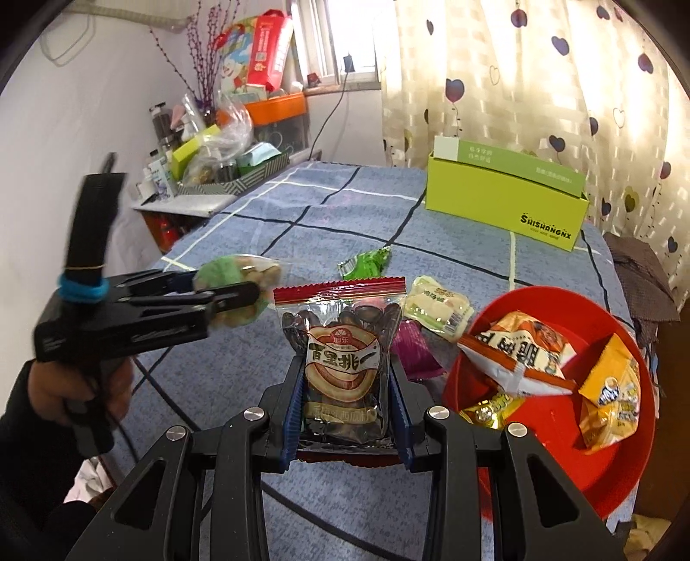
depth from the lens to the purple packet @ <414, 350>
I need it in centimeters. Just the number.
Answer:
20.2
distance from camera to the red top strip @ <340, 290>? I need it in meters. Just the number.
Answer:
0.131
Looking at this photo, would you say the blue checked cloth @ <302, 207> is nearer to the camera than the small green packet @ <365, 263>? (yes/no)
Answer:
No.
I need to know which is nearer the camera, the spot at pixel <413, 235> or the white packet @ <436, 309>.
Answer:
white packet @ <436, 309>
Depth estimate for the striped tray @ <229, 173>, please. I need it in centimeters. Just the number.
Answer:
61.3
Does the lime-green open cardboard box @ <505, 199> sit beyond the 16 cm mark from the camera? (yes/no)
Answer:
Yes.
